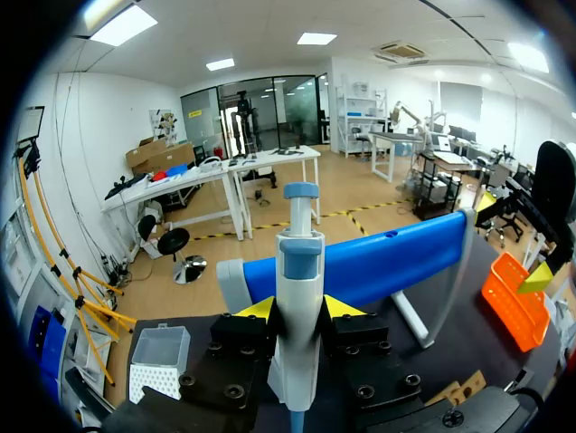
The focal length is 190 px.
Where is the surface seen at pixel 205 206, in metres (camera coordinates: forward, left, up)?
(2.688, 1.230, 0.151)

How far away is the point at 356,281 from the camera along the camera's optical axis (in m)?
0.154

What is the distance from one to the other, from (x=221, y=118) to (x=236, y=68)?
1.514m

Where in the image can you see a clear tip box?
(157,361)

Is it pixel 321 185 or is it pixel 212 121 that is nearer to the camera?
pixel 321 185

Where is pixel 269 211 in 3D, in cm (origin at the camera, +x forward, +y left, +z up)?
(236.1, 23.3, 6.1)

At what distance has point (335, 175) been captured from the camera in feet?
10.503

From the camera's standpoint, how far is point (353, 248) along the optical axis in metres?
0.153

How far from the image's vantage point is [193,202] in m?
2.890

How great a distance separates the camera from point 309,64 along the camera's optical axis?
4.181 m

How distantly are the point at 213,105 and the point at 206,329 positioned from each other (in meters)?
5.694

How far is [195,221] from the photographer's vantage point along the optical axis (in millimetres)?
2032

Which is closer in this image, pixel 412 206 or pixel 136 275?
pixel 136 275

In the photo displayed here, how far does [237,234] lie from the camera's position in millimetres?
1870

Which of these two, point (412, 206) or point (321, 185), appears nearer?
point (412, 206)

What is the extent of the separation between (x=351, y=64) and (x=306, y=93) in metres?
1.698

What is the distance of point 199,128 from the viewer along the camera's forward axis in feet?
15.443

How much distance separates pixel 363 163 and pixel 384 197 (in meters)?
1.638
